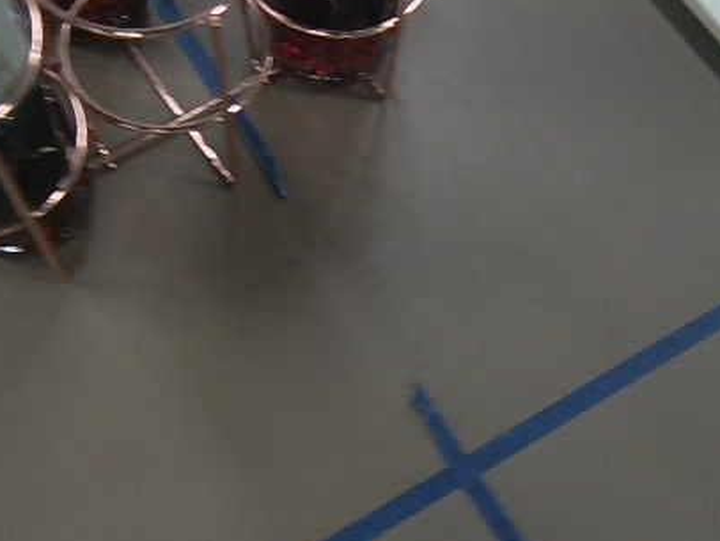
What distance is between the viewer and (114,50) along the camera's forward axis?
0.435 meters

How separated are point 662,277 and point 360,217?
0.461 feet

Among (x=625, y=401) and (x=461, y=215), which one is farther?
(x=461, y=215)

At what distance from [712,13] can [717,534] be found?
0.263 metres

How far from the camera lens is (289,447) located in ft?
1.149

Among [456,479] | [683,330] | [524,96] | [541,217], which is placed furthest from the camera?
[524,96]

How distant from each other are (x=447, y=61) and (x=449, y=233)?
97 millimetres

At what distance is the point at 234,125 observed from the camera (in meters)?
0.416

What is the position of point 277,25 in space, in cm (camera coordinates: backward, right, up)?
(-39.6, -3.9, 11.5)

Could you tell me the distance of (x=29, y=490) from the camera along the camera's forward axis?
34.6cm

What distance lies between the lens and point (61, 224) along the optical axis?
0.396 m

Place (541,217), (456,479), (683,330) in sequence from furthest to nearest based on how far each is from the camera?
(541,217), (683,330), (456,479)

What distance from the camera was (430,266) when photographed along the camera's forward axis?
1.254 ft

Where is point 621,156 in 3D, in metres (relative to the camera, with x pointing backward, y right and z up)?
(-0.403, 0.126, 0.054)

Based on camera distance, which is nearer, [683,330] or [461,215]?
[683,330]

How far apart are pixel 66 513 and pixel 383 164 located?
0.215 metres

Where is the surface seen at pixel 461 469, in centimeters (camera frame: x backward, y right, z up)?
(-34.5, 4.3, -8.4)

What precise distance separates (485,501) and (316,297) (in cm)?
11.7

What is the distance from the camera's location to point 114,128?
0.416 meters

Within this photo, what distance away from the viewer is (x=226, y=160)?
1.336 feet

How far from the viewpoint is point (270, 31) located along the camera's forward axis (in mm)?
406

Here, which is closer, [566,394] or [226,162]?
[566,394]

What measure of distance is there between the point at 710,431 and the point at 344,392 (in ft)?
0.511
